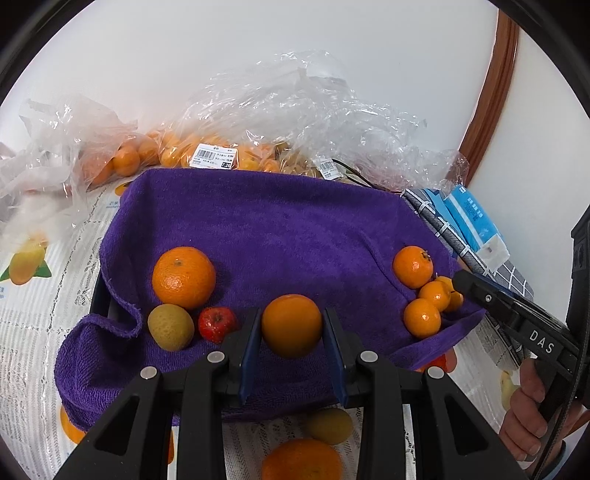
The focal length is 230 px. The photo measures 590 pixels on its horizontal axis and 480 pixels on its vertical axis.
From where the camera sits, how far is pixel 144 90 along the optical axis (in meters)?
0.224

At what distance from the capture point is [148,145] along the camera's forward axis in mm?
242

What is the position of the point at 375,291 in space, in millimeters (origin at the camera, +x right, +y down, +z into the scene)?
(76, 32, 193)

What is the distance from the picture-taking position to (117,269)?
11.0cm

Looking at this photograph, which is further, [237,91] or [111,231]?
[237,91]

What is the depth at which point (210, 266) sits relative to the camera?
137 mm

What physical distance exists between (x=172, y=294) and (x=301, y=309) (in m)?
0.073

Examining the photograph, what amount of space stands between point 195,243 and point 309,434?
0.161 meters

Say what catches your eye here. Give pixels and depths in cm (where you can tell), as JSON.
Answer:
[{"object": "small red apple", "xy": [217, 324], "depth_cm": 11.7}, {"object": "yellow-green pear", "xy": [170, 327], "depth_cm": 10.3}, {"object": "tablecloth", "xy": [33, 325]}, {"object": "purple towel", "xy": [273, 229], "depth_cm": 21.5}]

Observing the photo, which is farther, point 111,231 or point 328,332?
point 111,231

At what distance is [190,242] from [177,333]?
0.299 feet

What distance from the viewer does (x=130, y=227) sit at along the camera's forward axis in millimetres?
137

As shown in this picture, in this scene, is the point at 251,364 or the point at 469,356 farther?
the point at 469,356

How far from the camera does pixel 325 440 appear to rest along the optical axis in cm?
8.9

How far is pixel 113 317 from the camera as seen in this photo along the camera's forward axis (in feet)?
0.303

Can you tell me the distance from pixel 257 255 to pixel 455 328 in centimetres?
17.8

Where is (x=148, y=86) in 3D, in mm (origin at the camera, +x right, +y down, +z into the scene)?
(-222, -261, 221)

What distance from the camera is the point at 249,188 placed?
224 mm
